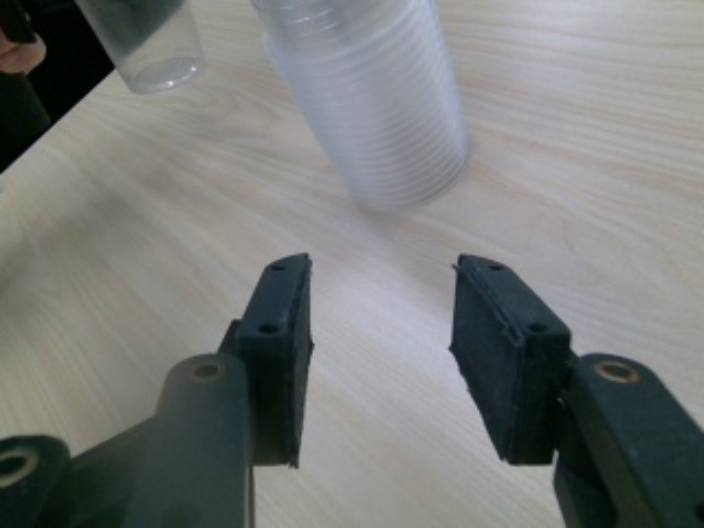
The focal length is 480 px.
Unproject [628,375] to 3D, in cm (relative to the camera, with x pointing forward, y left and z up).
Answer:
(6.9, -4.0, -1.6)

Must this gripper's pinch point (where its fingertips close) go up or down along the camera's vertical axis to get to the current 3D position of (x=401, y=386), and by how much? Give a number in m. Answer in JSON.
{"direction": "down", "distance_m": 0.043}

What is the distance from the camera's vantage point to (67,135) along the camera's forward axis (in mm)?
454

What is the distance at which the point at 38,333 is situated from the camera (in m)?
0.301

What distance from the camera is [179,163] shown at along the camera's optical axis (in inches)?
13.63

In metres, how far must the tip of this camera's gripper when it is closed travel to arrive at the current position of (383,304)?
0.105

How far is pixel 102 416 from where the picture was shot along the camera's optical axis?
243 millimetres

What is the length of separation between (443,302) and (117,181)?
28.6 centimetres

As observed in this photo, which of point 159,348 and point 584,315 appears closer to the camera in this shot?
point 584,315

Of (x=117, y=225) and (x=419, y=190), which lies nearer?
(x=419, y=190)

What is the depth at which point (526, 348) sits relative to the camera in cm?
7.2

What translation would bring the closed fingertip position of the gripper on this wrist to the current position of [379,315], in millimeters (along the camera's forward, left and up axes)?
(101, -6, -17)

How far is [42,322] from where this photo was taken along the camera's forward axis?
306 millimetres

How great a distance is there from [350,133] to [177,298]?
14.0cm

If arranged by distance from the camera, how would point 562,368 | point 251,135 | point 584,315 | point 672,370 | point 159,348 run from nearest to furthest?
point 562,368 < point 672,370 < point 584,315 < point 159,348 < point 251,135

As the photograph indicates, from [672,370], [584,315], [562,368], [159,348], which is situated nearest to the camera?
[562,368]

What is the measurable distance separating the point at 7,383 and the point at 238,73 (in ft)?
0.906

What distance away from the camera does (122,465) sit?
0.060 m

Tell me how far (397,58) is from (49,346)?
26.5 cm

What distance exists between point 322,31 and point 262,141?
0.524ft

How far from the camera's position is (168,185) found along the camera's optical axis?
337 millimetres

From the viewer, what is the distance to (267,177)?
11.74 inches

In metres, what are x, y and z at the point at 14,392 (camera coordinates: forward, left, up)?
(0.279, 0.201, -0.077)

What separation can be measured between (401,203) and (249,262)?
0.090 metres

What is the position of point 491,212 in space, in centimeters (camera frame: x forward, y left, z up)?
(22.1, -6.4, 2.4)

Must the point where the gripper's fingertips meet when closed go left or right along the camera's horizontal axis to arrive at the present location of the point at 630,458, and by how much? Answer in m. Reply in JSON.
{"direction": "right", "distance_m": 0.024}

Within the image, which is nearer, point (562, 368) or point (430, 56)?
point (562, 368)
